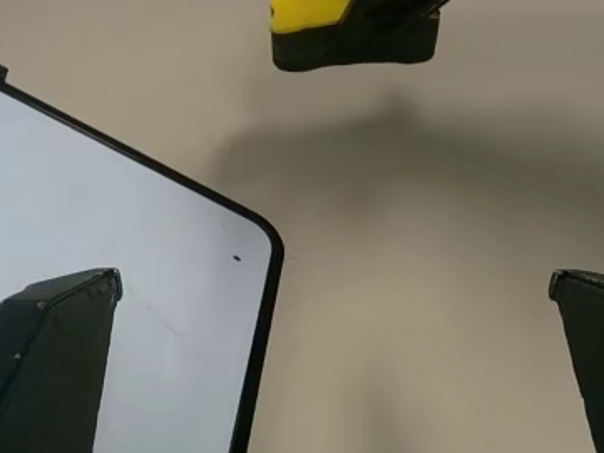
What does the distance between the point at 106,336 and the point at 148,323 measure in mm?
77

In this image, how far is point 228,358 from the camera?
0.589 feet

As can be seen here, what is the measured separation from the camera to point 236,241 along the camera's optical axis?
21.4 cm

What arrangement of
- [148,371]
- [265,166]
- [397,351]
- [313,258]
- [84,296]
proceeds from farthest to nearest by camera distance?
1. [265,166]
2. [313,258]
3. [397,351]
4. [148,371]
5. [84,296]

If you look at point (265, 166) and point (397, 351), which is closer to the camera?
point (397, 351)

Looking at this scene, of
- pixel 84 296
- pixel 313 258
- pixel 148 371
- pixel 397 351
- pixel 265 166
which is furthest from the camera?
pixel 265 166

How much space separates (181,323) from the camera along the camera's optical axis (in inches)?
7.06

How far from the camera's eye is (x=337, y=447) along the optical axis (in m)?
0.18

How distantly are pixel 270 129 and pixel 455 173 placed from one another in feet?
0.30

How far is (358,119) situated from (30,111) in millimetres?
153

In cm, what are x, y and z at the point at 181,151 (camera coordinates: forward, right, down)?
(30.4, -5.6, -3.5)

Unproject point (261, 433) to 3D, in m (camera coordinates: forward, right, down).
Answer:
(0.183, -0.011, 0.058)

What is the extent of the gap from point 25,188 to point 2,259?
0.03 meters

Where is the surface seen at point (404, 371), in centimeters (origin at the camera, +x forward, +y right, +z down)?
(19.5, 3.0, 4.3)

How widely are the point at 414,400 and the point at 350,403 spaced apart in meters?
0.02

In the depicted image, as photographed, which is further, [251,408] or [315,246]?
[315,246]

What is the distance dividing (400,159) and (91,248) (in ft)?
0.47

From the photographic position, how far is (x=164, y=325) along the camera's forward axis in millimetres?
176

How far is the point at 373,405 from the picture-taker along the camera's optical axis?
18.7 cm

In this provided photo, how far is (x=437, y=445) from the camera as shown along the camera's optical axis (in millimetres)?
176

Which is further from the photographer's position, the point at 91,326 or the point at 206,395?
the point at 206,395

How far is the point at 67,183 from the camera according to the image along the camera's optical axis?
19.4cm

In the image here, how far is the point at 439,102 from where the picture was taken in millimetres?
311
